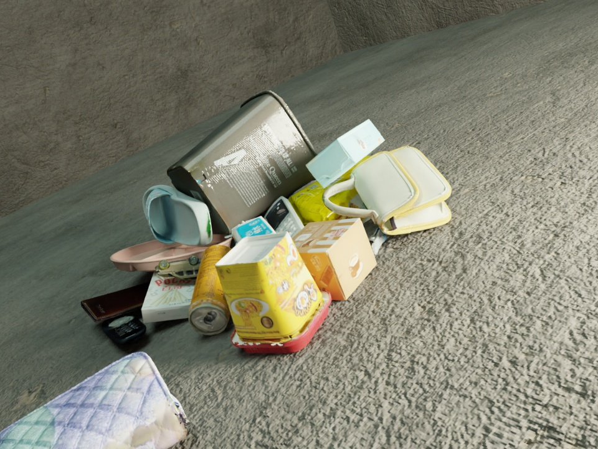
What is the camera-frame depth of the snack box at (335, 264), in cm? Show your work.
Edges: (308, 223), (346, 299)
Actual size across the line of sight ≈ 11.9 cm
Size in pixels = √((346 - 308)² + (299 - 223)²) = 85 px
Focal length ≈ 570 px
Distance = focal length · actual size / size in pixels = 570 · 11.9 / 85 = 79.8 cm
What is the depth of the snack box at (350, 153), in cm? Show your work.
Edges: (314, 178), (376, 128)
Actual size across the line of sight ≈ 13.6 cm
Size in pixels = √((376 - 314)² + (178 - 128)²) = 80 px
Distance = focal length · actual size / size in pixels = 570 · 13.6 / 80 = 96.9 cm
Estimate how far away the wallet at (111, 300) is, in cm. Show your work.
Edges: (81, 306), (148, 287)
Actual size across the line of sight ≈ 11.9 cm
Size in pixels = √((148 - 81)² + (306 - 287)²) = 70 px
Distance = focal length · actual size / size in pixels = 570 · 11.9 / 70 = 96.9 cm
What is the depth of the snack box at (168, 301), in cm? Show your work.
Edges: (144, 298), (191, 298)
Actual size across the line of sight ≈ 7.7 cm
Size in pixels = 191 - 144 = 47 px
Distance = focal length · actual size / size in pixels = 570 · 7.7 / 47 = 93.4 cm
